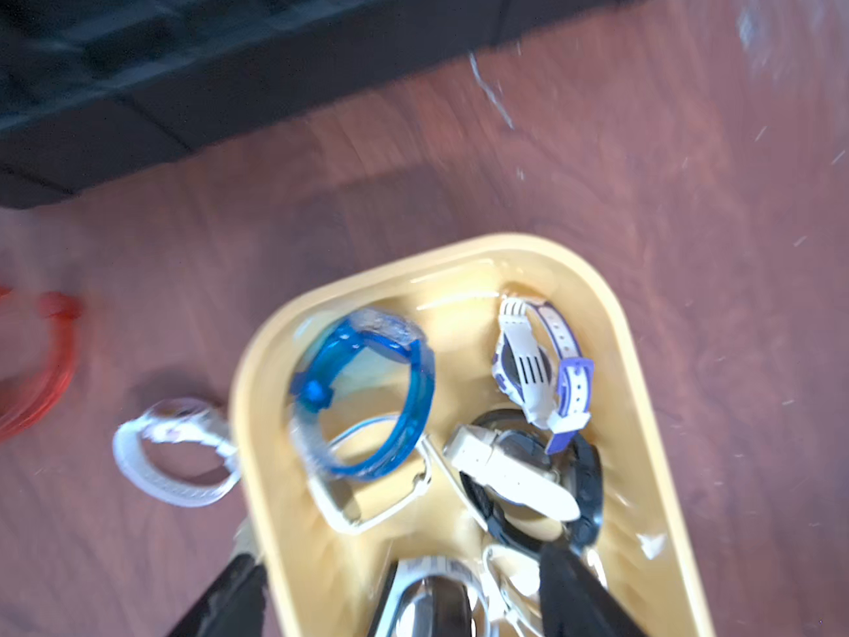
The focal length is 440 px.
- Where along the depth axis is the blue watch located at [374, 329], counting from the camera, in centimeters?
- 22.0 cm or so.
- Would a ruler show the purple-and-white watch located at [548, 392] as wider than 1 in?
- Yep.
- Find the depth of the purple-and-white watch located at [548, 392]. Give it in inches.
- Maybe 8.3 in.
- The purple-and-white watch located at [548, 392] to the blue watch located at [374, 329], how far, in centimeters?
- Approximately 8.9 cm.
